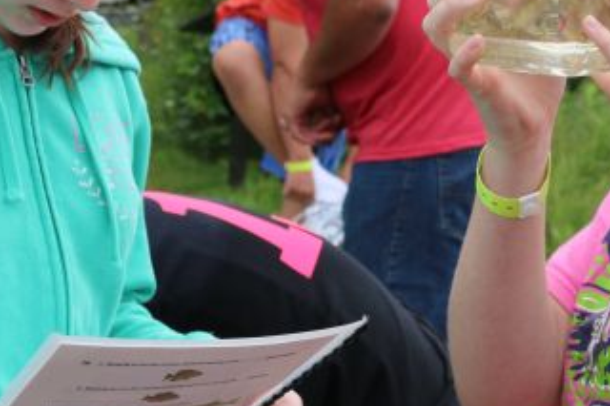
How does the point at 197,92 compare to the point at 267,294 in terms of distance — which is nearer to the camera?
the point at 267,294

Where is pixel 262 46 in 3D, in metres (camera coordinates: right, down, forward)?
(-0.18, -0.67, 6.26)

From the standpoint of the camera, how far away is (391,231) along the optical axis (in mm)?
4140

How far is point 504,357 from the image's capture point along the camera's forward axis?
6.67 ft

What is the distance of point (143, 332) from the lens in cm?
225

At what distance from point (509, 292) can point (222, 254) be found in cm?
87

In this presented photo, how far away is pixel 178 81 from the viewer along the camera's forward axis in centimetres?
1043

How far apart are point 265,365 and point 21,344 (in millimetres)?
340

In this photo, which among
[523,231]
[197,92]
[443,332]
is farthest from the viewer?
[197,92]

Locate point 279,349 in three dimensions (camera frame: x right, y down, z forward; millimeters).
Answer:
(-31, 180, 1827)

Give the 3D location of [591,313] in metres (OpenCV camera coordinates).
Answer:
(0.40, 0.15, 2.03)

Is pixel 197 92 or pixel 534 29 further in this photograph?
pixel 197 92

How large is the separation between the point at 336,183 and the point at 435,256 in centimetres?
150

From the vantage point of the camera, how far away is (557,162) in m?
6.82

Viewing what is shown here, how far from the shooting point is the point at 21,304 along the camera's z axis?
197 centimetres

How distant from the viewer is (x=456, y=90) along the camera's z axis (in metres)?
4.13

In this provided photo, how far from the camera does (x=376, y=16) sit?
409 centimetres

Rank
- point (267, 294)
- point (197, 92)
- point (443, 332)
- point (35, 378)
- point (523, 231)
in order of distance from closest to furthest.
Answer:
1. point (35, 378)
2. point (523, 231)
3. point (267, 294)
4. point (443, 332)
5. point (197, 92)

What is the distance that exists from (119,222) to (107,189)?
0.05 m

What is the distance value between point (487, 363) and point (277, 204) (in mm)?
6506

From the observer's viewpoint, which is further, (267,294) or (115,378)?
(267,294)

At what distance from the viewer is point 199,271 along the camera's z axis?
274 centimetres

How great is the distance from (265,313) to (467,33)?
41.3 inches
